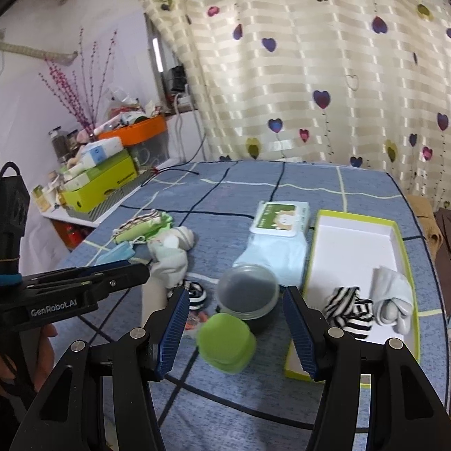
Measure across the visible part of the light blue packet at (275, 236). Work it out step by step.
True size ≈ 8.2 cm
Edge pixels: (250, 226), (308, 250)
Apparent size = √((308 − 250)² + (250 − 226)²) = 63 px
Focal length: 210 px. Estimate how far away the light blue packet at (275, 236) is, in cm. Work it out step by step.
Distance from the camera = focal length × true size ÷ apparent size = 210 × 8.2 ÷ 63 = 27.3 cm
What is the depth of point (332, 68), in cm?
42.9
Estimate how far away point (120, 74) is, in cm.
66.9
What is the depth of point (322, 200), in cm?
44.1
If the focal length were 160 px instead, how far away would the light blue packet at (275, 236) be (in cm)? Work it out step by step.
Distance from the camera = focal length × true size ÷ apparent size = 160 × 8.2 ÷ 63 = 20.8 cm
